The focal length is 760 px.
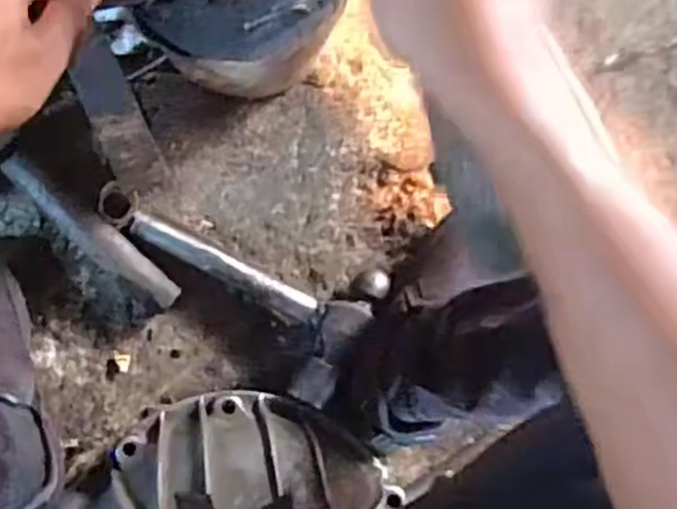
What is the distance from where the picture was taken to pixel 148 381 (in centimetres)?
70.9

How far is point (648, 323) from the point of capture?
31.6 cm

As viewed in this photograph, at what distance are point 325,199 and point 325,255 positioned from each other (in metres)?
0.055

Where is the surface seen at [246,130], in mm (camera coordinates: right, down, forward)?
(-96, -124, 756)

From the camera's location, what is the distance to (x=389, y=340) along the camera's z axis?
68.8 cm

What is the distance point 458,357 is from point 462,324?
0.025 m

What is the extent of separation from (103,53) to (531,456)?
40.5 centimetres

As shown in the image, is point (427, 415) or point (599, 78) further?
point (599, 78)

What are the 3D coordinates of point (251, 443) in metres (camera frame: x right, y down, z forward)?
(-0.077, 0.158, 0.639)

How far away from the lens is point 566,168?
1.057 feet

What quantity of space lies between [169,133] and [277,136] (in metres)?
0.107

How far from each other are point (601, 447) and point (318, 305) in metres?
0.401

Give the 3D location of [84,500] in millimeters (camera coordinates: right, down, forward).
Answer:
(-224, 216, 638)

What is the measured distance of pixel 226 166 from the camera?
751 millimetres

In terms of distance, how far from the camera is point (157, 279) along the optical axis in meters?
0.692

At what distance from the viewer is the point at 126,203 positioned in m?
0.693

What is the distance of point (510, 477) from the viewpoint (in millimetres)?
437

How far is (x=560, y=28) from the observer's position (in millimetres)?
839

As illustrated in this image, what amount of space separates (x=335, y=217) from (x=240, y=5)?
254mm
